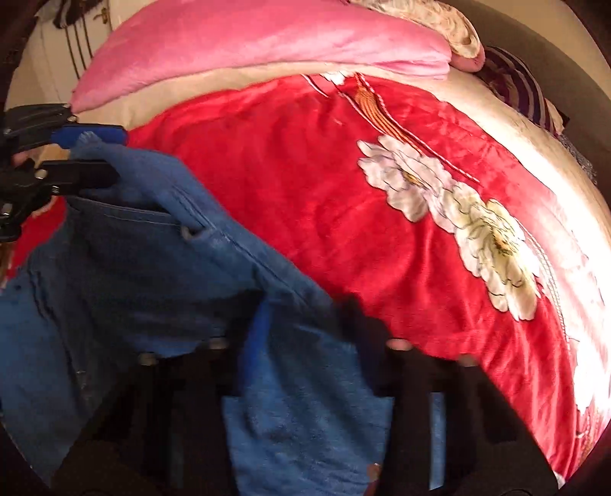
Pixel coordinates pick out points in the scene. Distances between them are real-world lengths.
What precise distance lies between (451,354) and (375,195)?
4.67 inches

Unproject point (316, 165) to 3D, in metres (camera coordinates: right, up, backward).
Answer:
(0.009, 0.060, -0.171)

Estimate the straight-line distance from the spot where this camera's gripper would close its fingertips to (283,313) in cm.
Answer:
2.1

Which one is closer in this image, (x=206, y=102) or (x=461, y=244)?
(x=461, y=244)

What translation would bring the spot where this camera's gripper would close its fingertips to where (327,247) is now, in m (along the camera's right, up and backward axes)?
(0.012, 0.034, -0.007)

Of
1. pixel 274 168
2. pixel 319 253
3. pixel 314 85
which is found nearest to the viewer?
pixel 319 253

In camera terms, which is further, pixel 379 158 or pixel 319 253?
pixel 379 158

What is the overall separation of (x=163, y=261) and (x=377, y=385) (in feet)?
0.389

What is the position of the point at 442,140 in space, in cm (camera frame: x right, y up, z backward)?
(16.4, 12.3, -22.6)

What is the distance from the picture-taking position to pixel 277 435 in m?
0.082

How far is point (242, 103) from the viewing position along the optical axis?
0.735 feet

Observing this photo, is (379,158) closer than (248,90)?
Yes

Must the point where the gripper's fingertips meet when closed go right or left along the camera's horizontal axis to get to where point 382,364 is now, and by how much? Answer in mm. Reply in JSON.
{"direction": "right", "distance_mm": 25}

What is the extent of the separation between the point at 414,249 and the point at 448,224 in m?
0.045

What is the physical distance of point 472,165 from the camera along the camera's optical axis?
0.209 meters

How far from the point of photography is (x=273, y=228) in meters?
0.139

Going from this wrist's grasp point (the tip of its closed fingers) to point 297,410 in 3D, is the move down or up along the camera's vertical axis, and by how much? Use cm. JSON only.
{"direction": "down", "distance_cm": 4.2}

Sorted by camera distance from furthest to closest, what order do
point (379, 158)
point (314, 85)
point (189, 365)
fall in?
point (314, 85) > point (379, 158) > point (189, 365)

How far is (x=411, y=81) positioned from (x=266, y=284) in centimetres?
55.7

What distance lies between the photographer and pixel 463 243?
5.76 inches

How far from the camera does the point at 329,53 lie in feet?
1.222

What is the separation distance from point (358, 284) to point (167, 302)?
0.105 meters

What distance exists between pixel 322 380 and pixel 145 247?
0.388 ft

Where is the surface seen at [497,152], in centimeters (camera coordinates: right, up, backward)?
(27.6, 13.1, -23.2)

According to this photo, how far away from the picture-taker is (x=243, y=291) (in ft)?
0.375

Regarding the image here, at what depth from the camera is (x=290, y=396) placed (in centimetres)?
9.3

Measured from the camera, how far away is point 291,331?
10.9 centimetres
